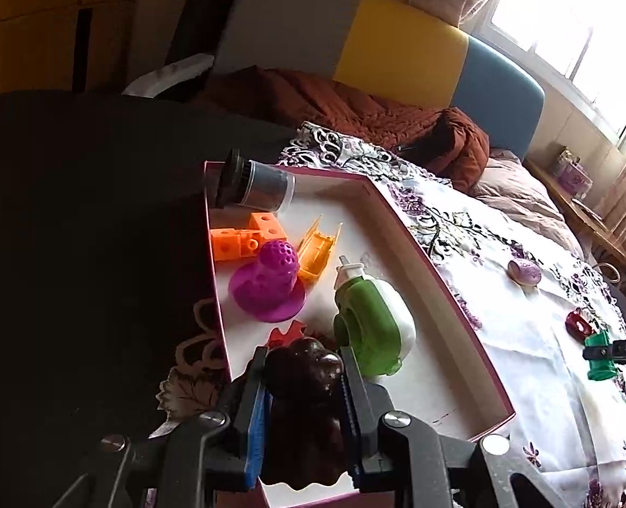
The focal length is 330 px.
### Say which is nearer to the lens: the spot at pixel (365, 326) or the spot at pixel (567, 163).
The spot at pixel (365, 326).

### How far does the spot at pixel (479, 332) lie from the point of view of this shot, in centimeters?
28.7 centimetres.

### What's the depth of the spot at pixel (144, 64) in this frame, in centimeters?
111.9 centimetres.

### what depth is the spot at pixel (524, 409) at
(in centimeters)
23.2 centimetres.

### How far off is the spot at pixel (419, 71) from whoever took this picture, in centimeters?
88.3 centimetres.

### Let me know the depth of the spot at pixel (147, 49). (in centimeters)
108.0 centimetres.

